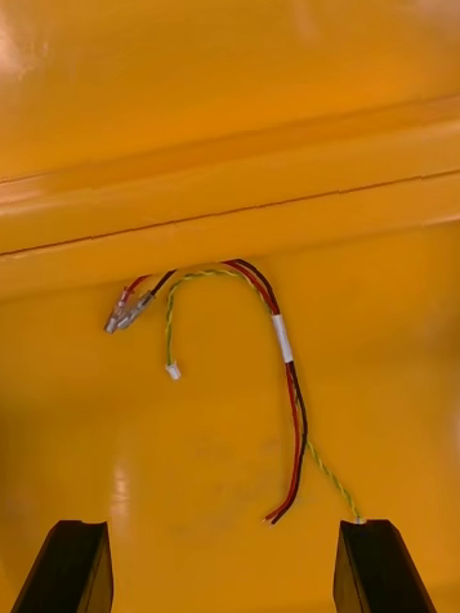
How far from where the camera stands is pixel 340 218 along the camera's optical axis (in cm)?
15.7

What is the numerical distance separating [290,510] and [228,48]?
0.229 m

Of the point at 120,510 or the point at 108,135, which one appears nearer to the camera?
the point at 108,135

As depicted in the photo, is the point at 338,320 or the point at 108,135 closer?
the point at 108,135

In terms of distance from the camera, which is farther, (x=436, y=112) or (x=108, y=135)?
(x=108, y=135)

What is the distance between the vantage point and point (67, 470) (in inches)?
10.54

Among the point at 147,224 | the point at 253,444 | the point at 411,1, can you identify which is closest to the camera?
the point at 147,224

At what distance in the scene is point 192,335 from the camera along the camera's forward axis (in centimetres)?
24.1

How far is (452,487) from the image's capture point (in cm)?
27.2

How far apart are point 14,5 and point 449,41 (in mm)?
170

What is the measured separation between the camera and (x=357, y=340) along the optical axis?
0.243 meters

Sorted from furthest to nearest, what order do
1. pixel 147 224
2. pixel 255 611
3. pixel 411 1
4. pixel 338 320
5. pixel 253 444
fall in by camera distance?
pixel 255 611 > pixel 253 444 > pixel 338 320 > pixel 411 1 > pixel 147 224

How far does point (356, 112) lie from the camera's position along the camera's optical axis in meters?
0.205

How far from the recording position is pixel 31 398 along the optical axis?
252mm

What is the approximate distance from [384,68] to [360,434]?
6.75 inches

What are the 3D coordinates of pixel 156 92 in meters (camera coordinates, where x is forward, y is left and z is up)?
(0.202, 0.030, 0.087)

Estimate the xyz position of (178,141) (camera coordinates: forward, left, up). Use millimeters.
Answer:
(209, 21, 69)

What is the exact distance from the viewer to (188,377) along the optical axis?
249 millimetres

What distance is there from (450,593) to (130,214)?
28.9 cm

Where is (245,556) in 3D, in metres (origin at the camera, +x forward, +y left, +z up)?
(0.288, -0.009, -0.140)

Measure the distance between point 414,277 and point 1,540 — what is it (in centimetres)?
26.1

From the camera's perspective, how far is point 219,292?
23.4 cm

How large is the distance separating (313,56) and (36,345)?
0.178m
